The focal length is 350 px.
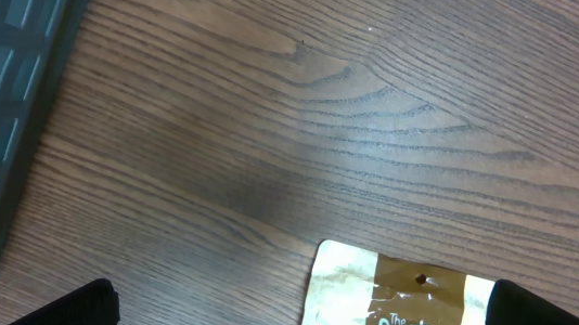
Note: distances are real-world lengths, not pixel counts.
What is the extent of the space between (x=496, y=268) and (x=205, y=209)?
0.220 meters

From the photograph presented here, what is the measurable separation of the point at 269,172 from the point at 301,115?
0.150ft

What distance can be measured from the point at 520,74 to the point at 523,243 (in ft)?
0.406

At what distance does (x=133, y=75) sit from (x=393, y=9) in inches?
7.05

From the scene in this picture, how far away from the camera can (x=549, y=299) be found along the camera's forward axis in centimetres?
26.1

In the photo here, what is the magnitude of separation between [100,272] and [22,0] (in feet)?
0.583

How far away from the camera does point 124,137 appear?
0.798ft

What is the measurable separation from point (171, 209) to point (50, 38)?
0.405ft

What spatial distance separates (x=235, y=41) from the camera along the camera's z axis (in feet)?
0.780

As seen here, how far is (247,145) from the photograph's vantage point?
0.245 meters

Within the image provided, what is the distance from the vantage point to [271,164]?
24.7 cm

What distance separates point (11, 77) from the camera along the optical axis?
0.577ft

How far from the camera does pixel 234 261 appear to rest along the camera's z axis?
25.3cm

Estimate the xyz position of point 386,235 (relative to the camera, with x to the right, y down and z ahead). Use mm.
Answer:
(71, 53, 253)

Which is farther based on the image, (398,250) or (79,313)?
(398,250)

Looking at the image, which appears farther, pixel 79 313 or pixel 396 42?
pixel 396 42

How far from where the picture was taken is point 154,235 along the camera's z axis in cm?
25.0

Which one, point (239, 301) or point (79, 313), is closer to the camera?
point (79, 313)

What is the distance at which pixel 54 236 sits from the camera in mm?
249

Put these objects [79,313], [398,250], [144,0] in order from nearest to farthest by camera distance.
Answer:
[79,313], [144,0], [398,250]

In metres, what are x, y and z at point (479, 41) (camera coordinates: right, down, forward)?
(0.131, -0.083, 0.240)

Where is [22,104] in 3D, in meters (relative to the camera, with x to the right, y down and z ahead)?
(-0.145, -0.031, 0.193)

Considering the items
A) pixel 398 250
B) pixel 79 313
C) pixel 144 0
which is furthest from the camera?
pixel 398 250
